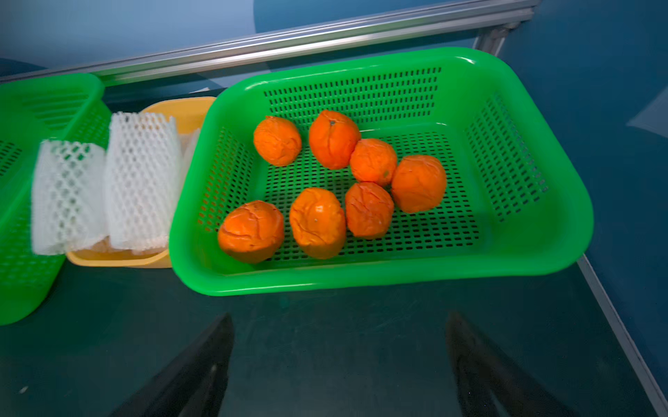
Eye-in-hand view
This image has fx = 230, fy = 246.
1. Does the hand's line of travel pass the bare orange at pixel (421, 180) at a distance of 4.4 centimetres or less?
no
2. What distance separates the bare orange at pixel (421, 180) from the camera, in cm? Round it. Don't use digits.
twenty-six centimetres
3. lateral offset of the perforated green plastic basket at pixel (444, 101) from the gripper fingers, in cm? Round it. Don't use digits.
right by fifteen centimetres
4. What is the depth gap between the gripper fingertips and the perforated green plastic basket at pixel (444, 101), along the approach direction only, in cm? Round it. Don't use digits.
twenty-nine centimetres
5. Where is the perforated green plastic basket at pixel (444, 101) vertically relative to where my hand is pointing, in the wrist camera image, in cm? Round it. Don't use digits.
up by five centimetres
